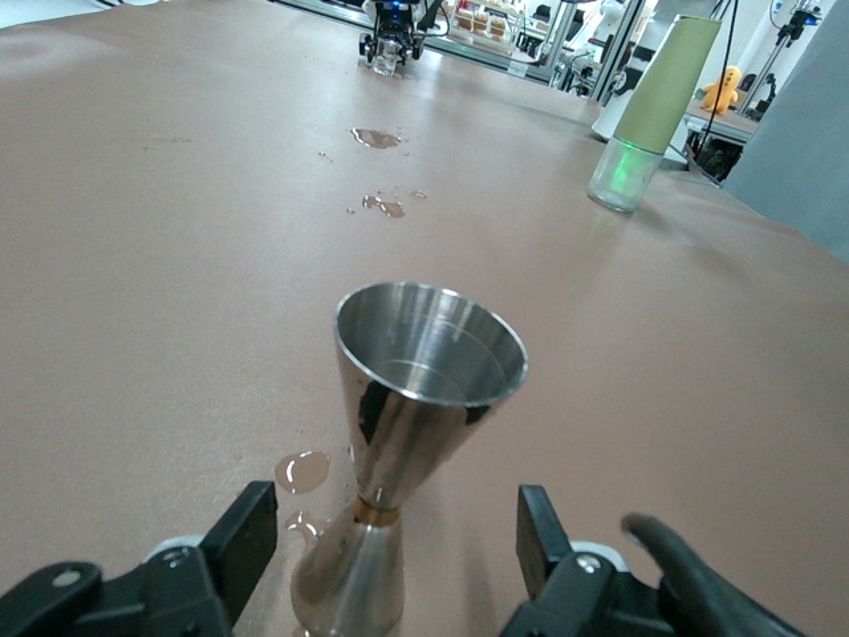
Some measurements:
For the metal jigger at column 431, row 361, give the up-or-down offset from the gripper's boresight in the wrist image. Use cm. Format: JSON Use signs: + is up.

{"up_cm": 5.3}

I need to center on the metal jigger at column 431, row 361. Shift left or right? Format: JSON

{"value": "right"}

